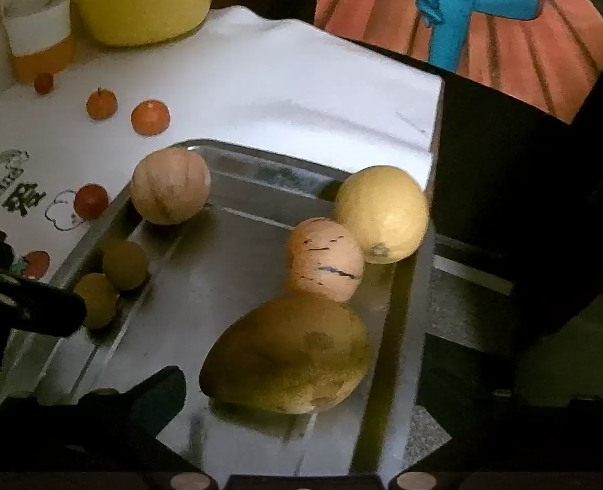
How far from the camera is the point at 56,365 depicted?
0.557 ft

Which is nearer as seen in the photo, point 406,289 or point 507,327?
point 406,289

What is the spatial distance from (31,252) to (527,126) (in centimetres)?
89.9

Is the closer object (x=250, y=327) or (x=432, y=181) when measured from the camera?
(x=250, y=327)

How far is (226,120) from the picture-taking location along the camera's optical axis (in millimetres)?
322

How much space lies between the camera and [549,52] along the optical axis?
22.94 inches

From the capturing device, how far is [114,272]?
0.626 ft

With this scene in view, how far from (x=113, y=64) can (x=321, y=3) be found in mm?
479

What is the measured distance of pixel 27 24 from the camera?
285 millimetres

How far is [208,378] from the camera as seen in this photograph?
0.495 feet

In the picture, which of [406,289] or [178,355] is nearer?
[178,355]

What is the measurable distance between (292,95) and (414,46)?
1.563 feet

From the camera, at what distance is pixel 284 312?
0.486 ft

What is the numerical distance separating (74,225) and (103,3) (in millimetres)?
282

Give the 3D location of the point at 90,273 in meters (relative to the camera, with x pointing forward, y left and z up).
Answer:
(0.186, 0.115, -0.014)

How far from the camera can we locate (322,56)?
43.7 centimetres

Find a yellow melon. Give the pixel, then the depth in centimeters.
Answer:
[382, 214], 20.2 centimeters

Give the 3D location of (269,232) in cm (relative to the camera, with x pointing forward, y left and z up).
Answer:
(24.5, 2.1, 0.8)

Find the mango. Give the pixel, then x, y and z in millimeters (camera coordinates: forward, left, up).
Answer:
[289, 354], at (139, 5, -40)
